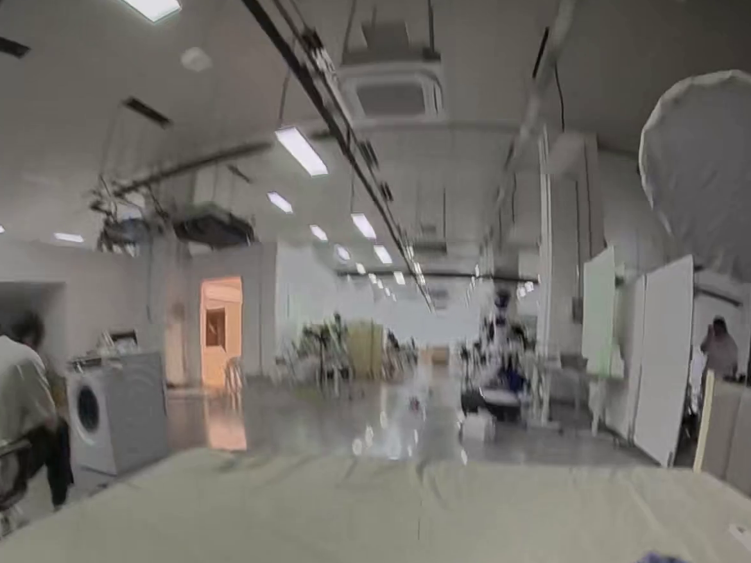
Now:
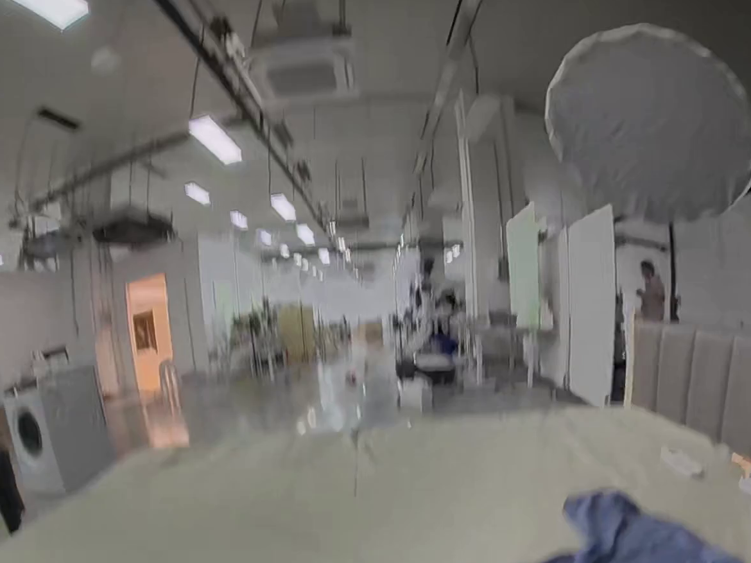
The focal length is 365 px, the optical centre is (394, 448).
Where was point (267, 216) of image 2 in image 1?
[347, 231]
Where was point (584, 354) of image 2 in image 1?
[651, 406]
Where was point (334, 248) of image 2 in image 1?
[410, 271]
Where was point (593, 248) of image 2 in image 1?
[670, 299]
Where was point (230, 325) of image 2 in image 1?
[300, 334]
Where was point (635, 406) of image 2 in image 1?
[705, 472]
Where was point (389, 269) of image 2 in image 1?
[461, 298]
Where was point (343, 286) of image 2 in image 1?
[414, 310]
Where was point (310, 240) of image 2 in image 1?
[387, 260]
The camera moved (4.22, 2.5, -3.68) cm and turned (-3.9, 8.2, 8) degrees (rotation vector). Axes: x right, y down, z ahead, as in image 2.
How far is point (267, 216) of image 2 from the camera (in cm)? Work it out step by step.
In image 1: (347, 231)
Lens distortion: too large to triangulate
Depth: about 611.8 cm
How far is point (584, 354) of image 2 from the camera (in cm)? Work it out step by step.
In image 1: (651, 406)
Lens distortion: too large to triangulate
Depth: about 310.5 cm
